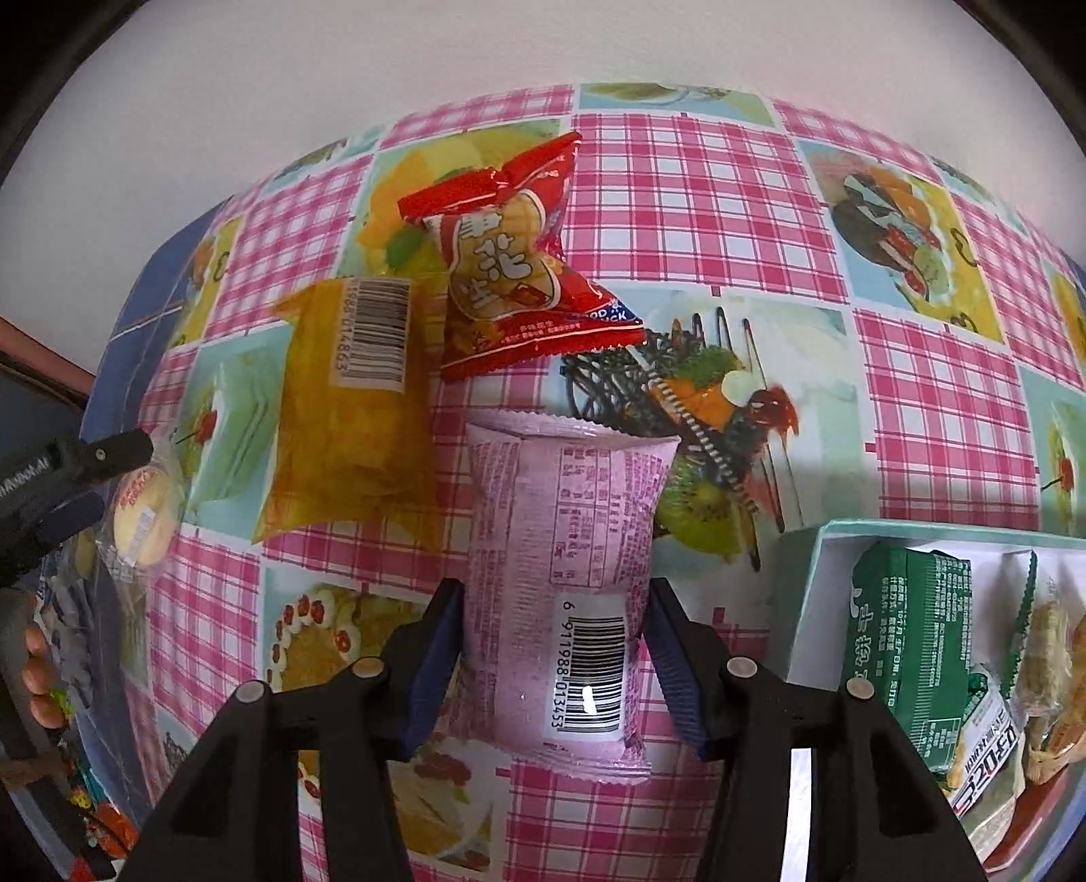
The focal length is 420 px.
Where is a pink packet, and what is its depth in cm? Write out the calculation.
Location: (567, 577)
Edge pixels: (469, 588), (644, 603)
Apparent size = sqrt((644 - 469)^2 + (603 - 588)^2) = 176 px
Real size: about 4.2 cm
Depth = focal length * real size / apparent size = 420 * 4.2 / 176 = 10.0 cm
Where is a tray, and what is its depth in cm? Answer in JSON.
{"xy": [808, 591], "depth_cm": 8.7}
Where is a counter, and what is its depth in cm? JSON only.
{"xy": [713, 204], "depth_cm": 14.6}
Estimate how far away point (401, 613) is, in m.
0.14
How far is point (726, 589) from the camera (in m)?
0.12
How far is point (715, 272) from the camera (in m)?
0.14
